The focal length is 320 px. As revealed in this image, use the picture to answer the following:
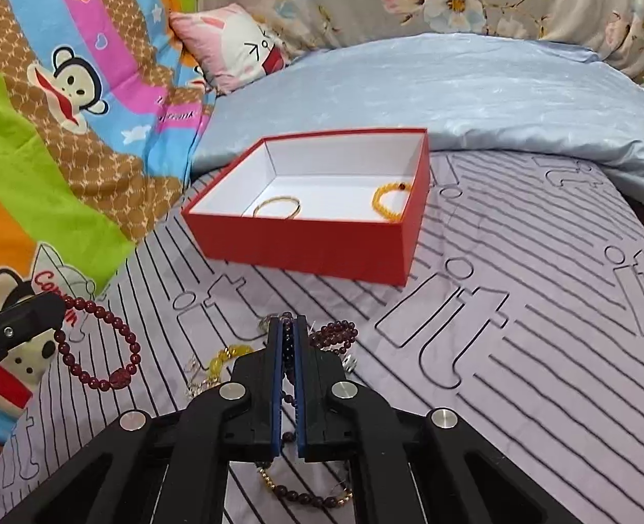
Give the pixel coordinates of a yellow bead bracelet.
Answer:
(391, 200)

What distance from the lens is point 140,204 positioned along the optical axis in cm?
49.9

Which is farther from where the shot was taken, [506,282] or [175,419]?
[506,282]

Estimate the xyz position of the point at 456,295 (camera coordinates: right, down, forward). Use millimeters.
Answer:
(109, 28, 244)

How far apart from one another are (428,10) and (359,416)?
1221 mm

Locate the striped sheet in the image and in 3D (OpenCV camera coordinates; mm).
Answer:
(520, 342), at (147, 59, 198)

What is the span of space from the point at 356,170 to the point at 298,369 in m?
0.35

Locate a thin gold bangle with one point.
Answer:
(278, 205)

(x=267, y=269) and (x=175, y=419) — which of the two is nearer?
(x=175, y=419)

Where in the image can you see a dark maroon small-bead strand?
(287,356)

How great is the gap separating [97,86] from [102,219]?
32.7cm

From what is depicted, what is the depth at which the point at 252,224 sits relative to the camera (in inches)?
10.84

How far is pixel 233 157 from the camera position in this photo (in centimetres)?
50.4

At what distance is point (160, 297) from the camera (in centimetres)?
31.7

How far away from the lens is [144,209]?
50.4 centimetres

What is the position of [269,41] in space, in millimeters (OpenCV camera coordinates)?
(-169, -793, 948)

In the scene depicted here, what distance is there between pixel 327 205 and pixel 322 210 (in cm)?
1.1

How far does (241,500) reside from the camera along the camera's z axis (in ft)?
0.53

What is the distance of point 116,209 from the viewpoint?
1.509 feet

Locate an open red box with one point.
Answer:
[301,245]

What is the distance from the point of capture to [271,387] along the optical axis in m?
0.08

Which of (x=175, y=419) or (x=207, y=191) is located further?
(x=207, y=191)
